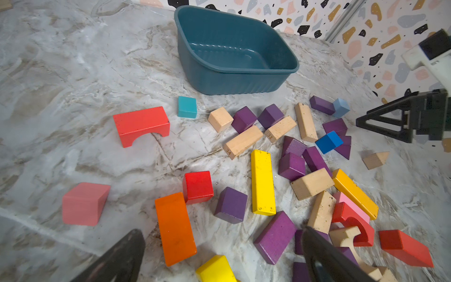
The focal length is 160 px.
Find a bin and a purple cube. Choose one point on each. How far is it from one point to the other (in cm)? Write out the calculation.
Bin: pixel (234, 80), depth ≈ 26.7 cm
Purple cube: pixel (230, 205), depth ≈ 18.8 cm
Difference in the image plane ≈ 16.9 cm
Depth difference = 26.7 - 18.8 = 7.9 cm
Distance = sqrt(difference in the image plane^2 + depth difference^2) = sqrt(16.9^2 + 7.9^2) = 18.7 cm
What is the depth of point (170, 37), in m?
0.330
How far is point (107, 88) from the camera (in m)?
0.228
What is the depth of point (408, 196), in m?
0.349
